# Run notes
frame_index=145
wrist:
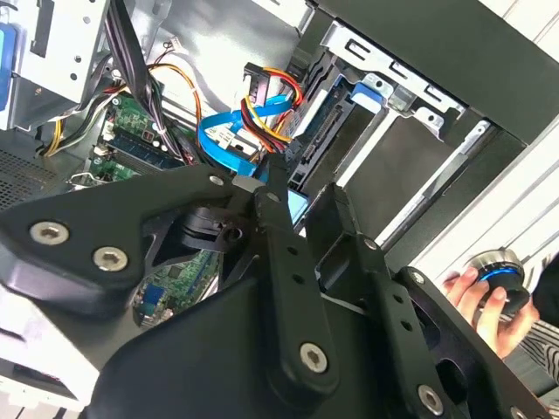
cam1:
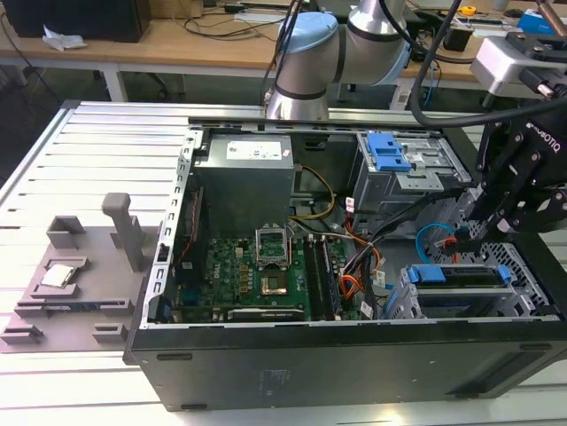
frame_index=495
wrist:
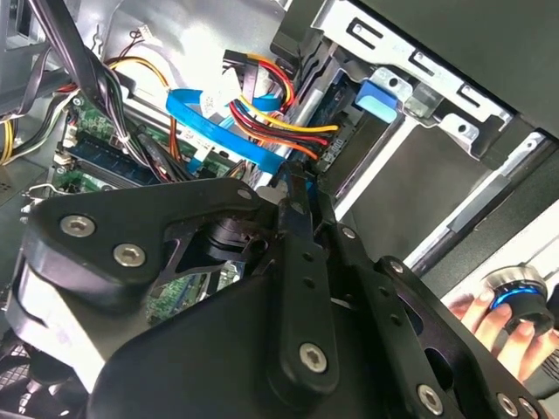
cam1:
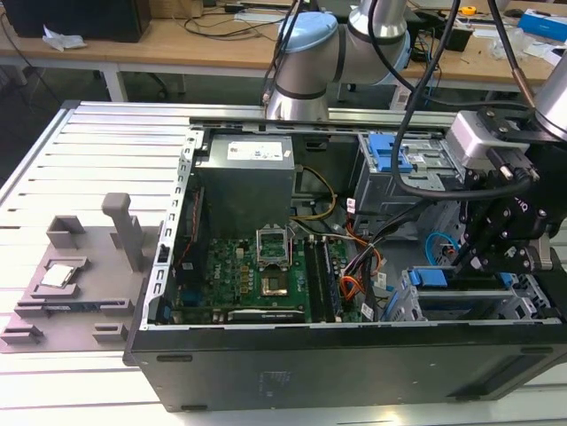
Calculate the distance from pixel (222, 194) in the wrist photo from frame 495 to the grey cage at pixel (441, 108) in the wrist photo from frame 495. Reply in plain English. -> I get 3.9 in.
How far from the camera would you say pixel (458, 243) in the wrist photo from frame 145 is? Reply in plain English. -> That's 17.0 in.
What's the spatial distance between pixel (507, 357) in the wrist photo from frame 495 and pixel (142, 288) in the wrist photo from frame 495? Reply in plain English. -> The distance is about 16.1 in.
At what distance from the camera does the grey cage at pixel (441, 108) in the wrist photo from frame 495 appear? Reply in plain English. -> Approximately 5.5 in.
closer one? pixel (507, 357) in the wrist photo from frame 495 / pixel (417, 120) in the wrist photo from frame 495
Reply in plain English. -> Going with pixel (417, 120) in the wrist photo from frame 495.
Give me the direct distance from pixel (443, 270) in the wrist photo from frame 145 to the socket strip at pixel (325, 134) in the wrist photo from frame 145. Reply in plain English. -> Close to 13.4 in.
